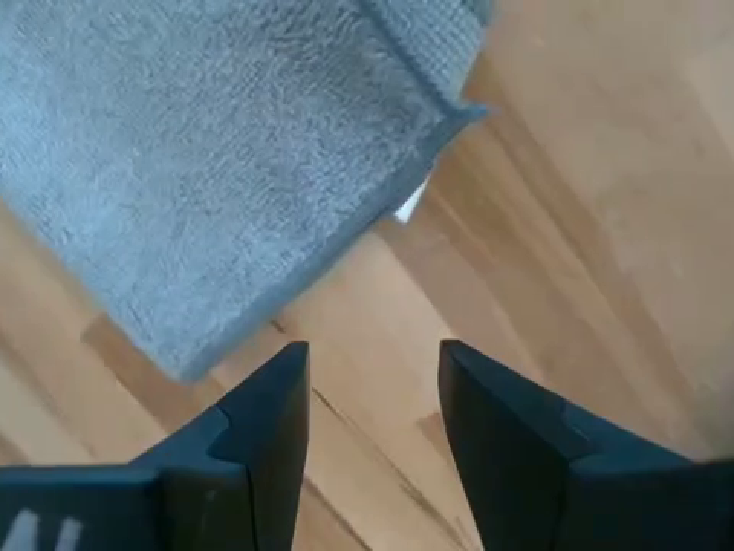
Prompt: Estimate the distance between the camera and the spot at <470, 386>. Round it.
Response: 9 cm

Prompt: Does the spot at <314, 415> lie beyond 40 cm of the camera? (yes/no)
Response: no

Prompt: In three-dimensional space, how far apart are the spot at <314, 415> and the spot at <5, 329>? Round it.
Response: 14 cm

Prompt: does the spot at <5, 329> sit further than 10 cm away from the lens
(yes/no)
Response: yes

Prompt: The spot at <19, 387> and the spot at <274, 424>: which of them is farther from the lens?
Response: the spot at <19, 387>

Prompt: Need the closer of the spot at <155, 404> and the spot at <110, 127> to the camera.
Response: the spot at <110, 127>

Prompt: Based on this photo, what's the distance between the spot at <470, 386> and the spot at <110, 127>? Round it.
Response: 15 cm

